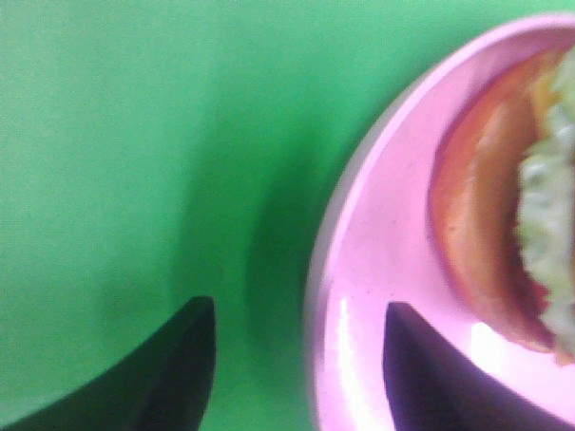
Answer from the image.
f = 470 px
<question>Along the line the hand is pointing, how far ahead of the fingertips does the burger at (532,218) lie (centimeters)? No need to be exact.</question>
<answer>2</answer>
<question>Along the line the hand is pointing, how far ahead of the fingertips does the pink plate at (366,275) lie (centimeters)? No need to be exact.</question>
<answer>3</answer>
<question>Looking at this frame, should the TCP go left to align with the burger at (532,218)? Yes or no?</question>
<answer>No</answer>
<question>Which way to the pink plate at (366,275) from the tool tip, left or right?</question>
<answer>right</answer>
